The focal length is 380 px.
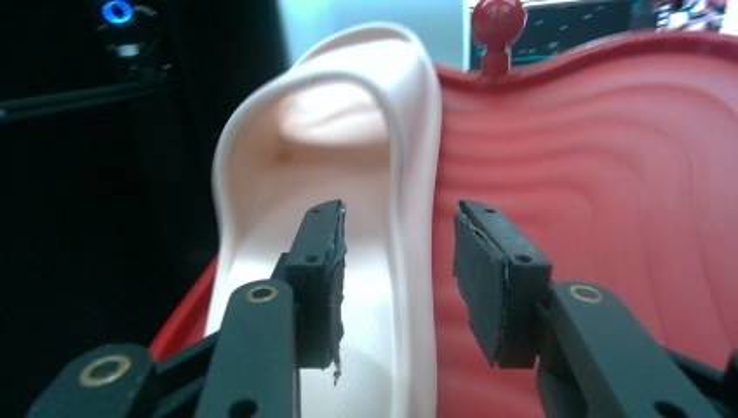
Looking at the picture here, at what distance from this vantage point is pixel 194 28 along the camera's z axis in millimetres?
1056

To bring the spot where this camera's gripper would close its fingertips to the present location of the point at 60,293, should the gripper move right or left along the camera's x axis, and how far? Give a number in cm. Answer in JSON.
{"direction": "left", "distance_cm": 75.4}

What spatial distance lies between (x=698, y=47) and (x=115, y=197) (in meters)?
1.184

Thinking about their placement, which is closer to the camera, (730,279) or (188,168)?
(730,279)

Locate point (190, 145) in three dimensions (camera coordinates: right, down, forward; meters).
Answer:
(-0.543, -0.193, 1.153)

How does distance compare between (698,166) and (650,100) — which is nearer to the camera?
(698,166)

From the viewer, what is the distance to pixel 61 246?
90.4 cm

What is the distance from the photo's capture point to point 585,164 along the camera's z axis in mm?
194

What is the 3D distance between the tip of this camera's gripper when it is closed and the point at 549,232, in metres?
0.104

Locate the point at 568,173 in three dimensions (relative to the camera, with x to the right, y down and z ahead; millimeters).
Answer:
(103, -18, 194)

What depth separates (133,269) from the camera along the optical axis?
108.2 centimetres

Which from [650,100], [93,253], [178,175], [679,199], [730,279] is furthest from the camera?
[178,175]

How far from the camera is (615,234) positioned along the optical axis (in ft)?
0.560

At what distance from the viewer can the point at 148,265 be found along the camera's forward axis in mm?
1125

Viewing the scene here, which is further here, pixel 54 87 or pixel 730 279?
pixel 54 87

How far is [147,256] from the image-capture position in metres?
1.121

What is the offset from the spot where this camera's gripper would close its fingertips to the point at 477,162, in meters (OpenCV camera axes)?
(0.053, -0.032, 0.101)

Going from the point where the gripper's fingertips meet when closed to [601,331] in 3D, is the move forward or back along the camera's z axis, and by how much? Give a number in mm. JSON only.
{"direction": "back", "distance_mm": 53}

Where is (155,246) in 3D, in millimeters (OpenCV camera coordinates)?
(-644, 115, 1141)

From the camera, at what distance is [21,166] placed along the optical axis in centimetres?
79.4

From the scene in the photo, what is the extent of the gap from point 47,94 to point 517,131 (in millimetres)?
1000

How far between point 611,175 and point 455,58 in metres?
1.259

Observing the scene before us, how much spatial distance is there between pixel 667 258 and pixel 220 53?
1.238 m

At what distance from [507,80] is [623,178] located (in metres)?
0.091

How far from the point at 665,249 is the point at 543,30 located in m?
1.441

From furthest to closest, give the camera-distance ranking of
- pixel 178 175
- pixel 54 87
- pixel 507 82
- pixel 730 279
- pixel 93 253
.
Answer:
pixel 178 175, pixel 93 253, pixel 54 87, pixel 507 82, pixel 730 279

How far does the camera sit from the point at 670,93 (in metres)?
0.195
